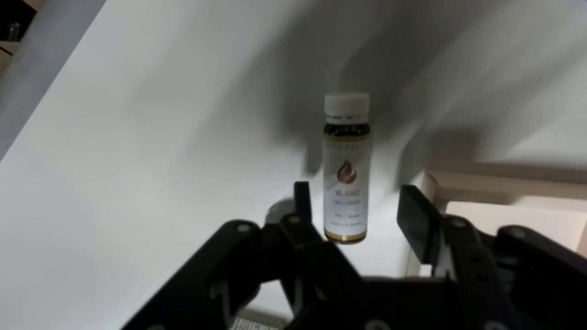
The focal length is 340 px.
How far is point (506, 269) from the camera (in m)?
0.12
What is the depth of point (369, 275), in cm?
20.7
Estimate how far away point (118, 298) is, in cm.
24.2
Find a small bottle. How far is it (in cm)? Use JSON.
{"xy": [347, 129], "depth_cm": 15.6}
